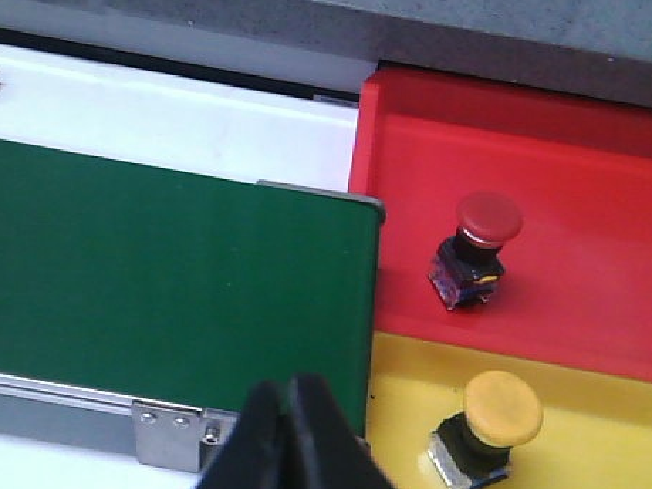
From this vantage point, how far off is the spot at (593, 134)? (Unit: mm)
578 mm.
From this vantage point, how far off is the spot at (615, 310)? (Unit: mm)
486 mm.
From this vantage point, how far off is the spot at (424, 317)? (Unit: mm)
460 mm.
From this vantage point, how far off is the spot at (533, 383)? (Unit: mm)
423 mm.
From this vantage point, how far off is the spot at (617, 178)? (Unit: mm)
573 mm.
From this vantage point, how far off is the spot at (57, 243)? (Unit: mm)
371 mm.
